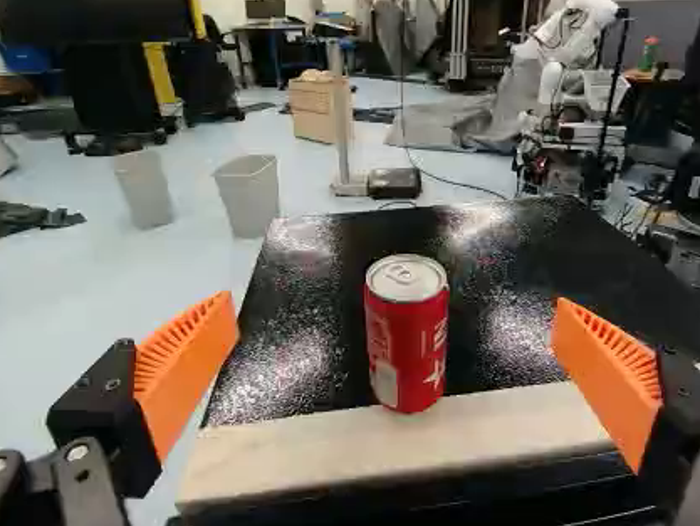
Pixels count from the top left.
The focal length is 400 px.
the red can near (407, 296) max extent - 5 in
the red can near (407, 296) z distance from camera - 10 in
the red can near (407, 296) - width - 2 in
